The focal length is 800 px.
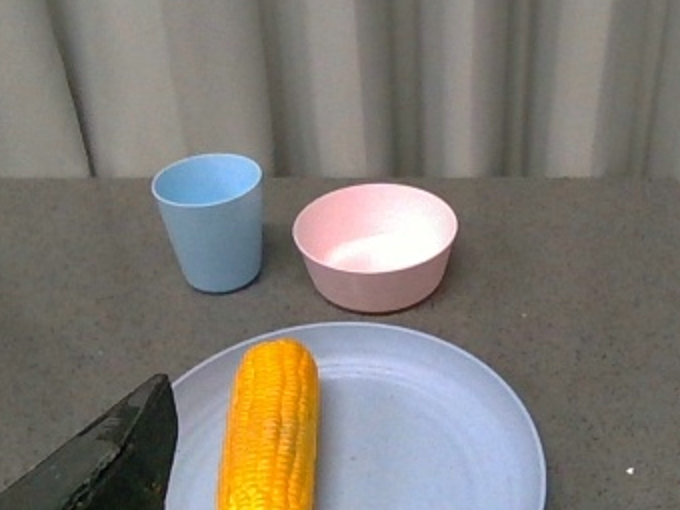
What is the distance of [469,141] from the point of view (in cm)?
72.8

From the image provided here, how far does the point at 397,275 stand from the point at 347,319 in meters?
0.05

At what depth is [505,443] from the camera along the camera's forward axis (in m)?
0.43

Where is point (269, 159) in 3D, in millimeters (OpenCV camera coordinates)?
(-67, -93, 777)

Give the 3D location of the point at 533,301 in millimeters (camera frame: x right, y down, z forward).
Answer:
(140, 33, 572)

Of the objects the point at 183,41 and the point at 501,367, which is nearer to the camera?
the point at 501,367

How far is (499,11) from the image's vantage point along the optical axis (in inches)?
26.31

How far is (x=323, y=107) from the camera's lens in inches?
28.89

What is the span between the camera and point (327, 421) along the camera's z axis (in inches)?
18.72

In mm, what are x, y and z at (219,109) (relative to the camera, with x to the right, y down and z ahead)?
(-109, -133, 732)

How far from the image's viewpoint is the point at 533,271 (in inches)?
23.84

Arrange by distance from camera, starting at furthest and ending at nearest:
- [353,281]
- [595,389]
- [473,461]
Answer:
[353,281]
[595,389]
[473,461]

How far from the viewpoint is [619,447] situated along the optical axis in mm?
448

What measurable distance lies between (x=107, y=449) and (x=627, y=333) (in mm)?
498

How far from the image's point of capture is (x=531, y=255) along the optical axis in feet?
2.04

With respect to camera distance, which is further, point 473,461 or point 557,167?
point 557,167

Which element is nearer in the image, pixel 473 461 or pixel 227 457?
pixel 227 457

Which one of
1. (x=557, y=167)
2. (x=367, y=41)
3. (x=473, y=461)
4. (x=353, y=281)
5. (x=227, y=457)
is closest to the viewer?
(x=227, y=457)

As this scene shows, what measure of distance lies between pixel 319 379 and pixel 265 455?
0.263 ft

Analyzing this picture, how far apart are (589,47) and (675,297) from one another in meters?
0.23

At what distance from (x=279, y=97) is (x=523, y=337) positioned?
0.35 meters

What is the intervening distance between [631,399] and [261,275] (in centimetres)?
29.0

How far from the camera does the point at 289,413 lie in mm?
424
